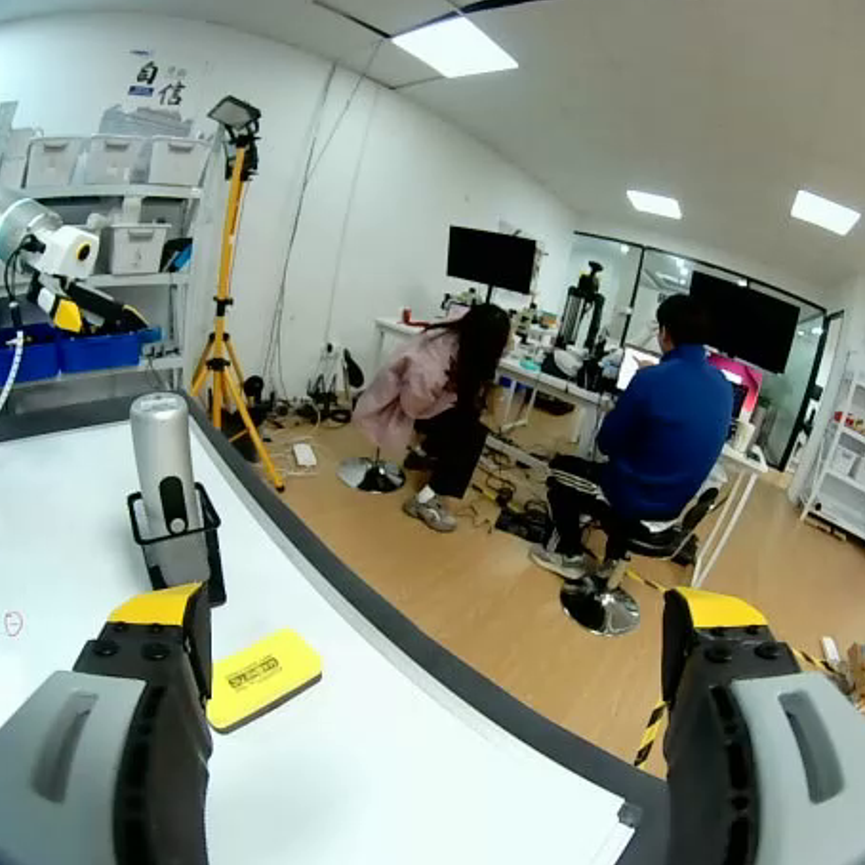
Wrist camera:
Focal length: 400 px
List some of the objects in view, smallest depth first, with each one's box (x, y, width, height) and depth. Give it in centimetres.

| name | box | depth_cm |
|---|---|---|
| yellow whiteboard eraser | [206, 629, 116, 105] | 23.0 |
| silver metal cylinder | [130, 392, 72, 145] | 25.5 |
| black metal holder | [128, 482, 99, 124] | 27.8 |
| black monitor | [690, 272, 110, 101] | 142.6 |
| black office chair | [560, 486, 158, 150] | 143.2 |
| yellow tripod | [191, 145, 93, 347] | 167.9 |
| black monitor | [448, 225, 87, 68] | 233.2 |

